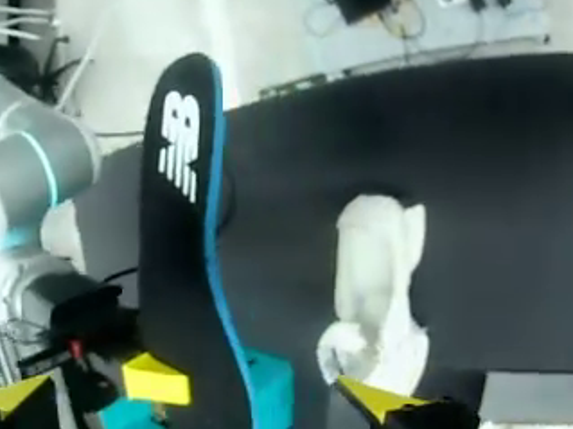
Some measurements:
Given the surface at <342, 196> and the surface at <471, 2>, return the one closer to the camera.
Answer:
The surface at <342, 196>
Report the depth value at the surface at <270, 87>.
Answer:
4.5 feet
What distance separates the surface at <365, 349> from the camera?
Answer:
1.3 feet
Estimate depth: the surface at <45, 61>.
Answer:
7.3 feet
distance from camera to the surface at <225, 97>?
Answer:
4.9 feet
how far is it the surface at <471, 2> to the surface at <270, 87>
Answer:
2.6 feet
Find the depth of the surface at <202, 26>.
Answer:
5.0 feet
